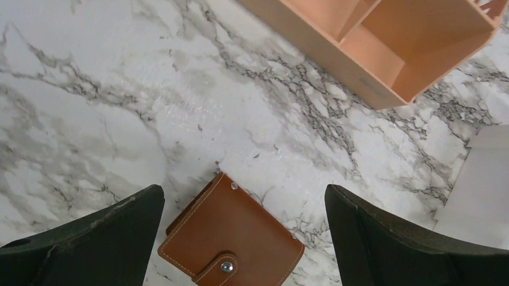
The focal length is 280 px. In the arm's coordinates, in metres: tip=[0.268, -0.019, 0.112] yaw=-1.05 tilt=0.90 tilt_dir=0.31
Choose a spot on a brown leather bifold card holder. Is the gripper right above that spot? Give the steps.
Brown leather bifold card holder: pixel (228, 245)
Where the gripper would land: (222, 178)
Gap right in the picture: about 0.004 m
Gap up in the picture: about -0.055 m
Picture right, in the arm's axes = (cos(yaw), sin(yaw)) = (cos(-1.05), sin(-1.05)) = (0.498, -0.867)
Picture up, in the arm's axes = (-sin(yaw), cos(yaw)) = (0.867, 0.498)
Move = gap right * picture right + gap up * picture up = 0.004 * (0.498, -0.867) + (-0.055) * (0.867, 0.498) = (-0.046, -0.031) m
New position = tip + move = (0.268, -0.019) + (-0.046, -0.031) = (0.222, -0.050) m
Distance to move = sqrt((-0.046)^2 + (-0.031)^2) = 0.055 m
Lined up (within 0.02 m)? 0.055 >= 0.02, so no
